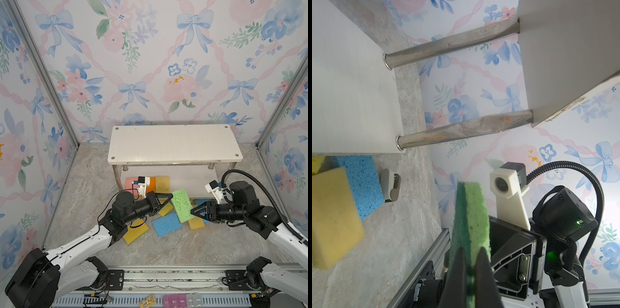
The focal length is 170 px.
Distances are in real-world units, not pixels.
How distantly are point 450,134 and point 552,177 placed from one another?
0.497 m

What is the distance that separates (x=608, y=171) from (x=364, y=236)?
0.770 metres

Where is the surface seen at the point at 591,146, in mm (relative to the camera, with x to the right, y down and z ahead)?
(466, -24, 628)

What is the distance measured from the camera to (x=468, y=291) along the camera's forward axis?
0.231ft

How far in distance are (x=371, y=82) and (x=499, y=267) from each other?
0.326m

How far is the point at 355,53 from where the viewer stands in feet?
0.911

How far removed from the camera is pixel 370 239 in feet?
1.074

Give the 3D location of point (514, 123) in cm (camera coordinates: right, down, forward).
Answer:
(8.8, -5.1, 31.1)

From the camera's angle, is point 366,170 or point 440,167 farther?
point 440,167

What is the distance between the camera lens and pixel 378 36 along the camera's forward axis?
46.1cm

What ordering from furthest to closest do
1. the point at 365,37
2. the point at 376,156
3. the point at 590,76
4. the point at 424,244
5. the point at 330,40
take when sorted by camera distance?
1. the point at 424,244
2. the point at 376,156
3. the point at 365,37
4. the point at 330,40
5. the point at 590,76

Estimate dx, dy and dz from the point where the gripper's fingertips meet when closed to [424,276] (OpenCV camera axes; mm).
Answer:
(-115, 262, 372)

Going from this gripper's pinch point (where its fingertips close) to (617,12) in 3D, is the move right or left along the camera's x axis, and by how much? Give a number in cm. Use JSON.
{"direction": "right", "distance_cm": 7.7}

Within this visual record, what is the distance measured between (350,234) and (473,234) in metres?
0.261

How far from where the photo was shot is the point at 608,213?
24.23 inches

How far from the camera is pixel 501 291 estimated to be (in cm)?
18.6

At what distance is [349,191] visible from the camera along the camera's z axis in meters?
0.277

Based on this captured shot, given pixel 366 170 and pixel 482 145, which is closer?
pixel 366 170

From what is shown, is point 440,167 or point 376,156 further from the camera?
point 440,167

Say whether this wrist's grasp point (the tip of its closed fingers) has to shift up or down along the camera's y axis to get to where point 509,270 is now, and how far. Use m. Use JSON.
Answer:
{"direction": "down", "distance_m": 0.071}

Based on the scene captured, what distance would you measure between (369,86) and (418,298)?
1.465ft

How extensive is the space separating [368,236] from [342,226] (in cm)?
8.0

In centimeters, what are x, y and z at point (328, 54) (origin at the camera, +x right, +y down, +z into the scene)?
(-17.8, -12.1, 23.0)

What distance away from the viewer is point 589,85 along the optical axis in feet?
0.399

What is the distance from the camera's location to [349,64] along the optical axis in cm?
26.2

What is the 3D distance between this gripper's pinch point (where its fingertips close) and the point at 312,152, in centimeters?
20.1

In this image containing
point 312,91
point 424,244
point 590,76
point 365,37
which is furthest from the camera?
point 424,244
